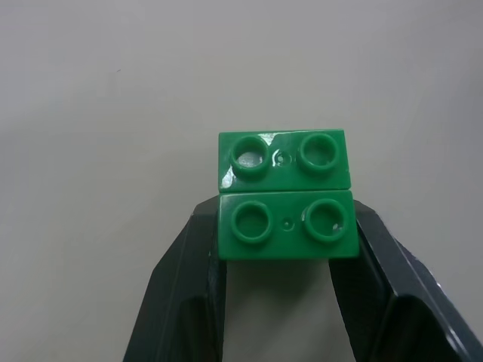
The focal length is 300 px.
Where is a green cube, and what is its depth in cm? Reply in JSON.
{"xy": [285, 160], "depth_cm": 8.0}
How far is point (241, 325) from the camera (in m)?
0.090
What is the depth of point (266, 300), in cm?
9.2
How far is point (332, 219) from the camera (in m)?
0.073
